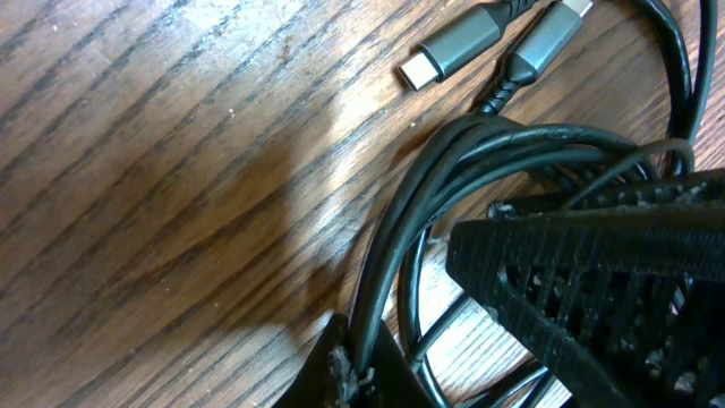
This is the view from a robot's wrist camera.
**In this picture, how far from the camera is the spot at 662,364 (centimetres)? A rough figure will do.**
Around 7 cm.

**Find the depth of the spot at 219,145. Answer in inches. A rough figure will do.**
Depth: 3 in.

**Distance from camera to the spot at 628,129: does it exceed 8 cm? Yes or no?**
yes

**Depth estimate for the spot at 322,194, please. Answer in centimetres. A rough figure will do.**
10 cm, roughly.

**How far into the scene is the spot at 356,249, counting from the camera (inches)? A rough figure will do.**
Around 4 in.

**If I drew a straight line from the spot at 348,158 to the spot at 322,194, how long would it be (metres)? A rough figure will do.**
approx 0.01 m

